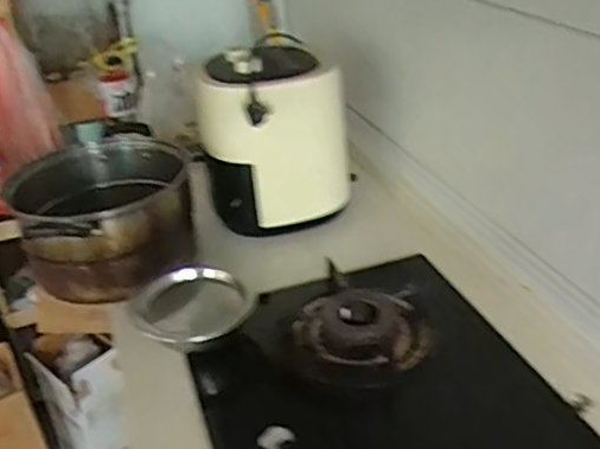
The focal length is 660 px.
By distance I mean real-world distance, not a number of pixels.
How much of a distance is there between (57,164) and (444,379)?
0.689 meters

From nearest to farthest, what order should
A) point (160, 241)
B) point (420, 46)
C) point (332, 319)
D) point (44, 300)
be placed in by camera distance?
point (332, 319), point (160, 241), point (420, 46), point (44, 300)

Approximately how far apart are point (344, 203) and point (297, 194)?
0.304ft

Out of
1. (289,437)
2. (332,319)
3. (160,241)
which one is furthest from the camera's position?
(160,241)

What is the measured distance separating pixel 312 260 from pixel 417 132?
0.371 meters

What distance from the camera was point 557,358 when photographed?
0.806 m

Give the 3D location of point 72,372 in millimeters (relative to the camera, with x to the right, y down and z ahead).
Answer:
(-518, 338, 1516)

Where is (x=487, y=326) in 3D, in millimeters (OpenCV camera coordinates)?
(241, 131, 852)

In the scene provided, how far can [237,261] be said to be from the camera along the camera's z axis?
1.105 meters

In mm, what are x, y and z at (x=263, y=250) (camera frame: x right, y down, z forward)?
(-61, 44, 1112)

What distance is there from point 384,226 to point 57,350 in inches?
35.71

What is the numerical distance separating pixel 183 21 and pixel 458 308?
1092 millimetres

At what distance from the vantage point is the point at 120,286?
1005 mm

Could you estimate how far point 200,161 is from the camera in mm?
1082

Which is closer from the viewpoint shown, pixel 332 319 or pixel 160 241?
pixel 332 319

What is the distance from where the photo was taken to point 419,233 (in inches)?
43.08

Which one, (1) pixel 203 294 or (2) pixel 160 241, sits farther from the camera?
(1) pixel 203 294

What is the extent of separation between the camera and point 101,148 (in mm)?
1095

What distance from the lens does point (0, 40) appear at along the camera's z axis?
1.383m

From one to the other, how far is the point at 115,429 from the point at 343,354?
0.876 m

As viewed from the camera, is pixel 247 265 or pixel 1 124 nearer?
pixel 247 265

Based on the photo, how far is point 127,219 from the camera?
0.925 metres

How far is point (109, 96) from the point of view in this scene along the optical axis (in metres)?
1.351
